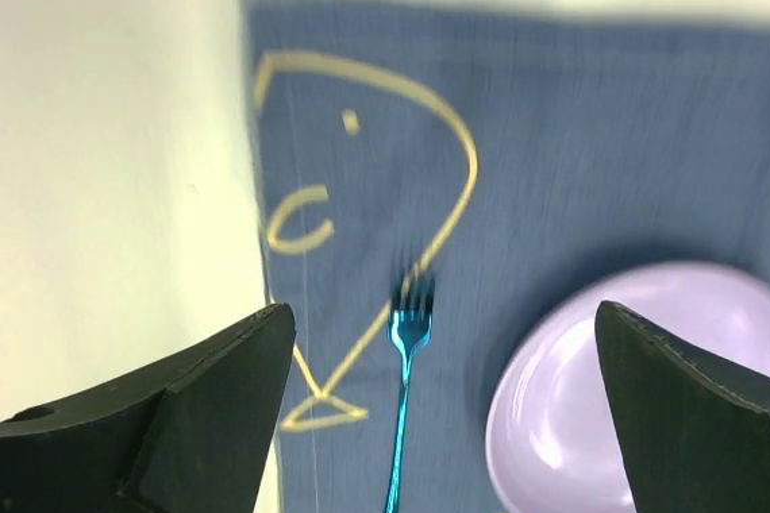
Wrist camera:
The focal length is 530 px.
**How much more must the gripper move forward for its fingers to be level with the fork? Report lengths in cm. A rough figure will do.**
7 cm.

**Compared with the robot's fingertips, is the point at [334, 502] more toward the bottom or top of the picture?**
Bottom.

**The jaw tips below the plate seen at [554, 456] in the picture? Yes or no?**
No.

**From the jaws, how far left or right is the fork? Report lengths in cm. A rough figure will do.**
Left 2 cm.

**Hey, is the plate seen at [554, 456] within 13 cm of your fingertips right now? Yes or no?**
No.

